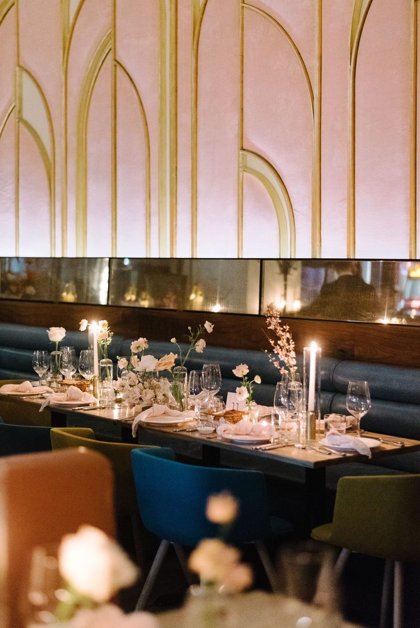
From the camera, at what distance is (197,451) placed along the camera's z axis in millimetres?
4668

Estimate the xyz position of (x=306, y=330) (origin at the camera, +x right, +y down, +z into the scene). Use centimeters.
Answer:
(61, 10, 486)

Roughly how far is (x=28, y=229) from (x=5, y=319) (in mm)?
889

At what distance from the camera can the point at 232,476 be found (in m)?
2.62

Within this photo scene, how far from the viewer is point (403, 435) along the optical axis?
3.97 m

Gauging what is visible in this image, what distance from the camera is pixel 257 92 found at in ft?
17.4

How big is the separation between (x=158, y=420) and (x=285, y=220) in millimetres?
2189

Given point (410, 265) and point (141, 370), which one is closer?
point (141, 370)

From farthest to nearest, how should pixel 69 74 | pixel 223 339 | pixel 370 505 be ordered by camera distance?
pixel 69 74 > pixel 223 339 > pixel 370 505

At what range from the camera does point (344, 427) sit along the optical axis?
3.07 metres

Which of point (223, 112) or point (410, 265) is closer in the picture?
point (410, 265)

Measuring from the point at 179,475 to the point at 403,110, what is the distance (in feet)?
9.21

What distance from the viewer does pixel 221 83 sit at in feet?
18.2

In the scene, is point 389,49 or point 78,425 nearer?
point 389,49

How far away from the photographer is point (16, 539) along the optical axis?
1.52m

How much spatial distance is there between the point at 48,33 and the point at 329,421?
5259 millimetres

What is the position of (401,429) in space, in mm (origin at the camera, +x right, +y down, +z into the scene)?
(997, 605, 3975)

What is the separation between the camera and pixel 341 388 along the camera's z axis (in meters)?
4.30

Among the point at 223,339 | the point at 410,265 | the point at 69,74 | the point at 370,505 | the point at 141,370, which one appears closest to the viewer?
the point at 370,505

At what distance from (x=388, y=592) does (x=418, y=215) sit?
2364mm

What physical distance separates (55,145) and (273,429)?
4.65m

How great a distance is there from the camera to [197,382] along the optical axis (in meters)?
3.45

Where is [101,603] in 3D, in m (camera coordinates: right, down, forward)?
(-0.14, 0.38, 1.00)
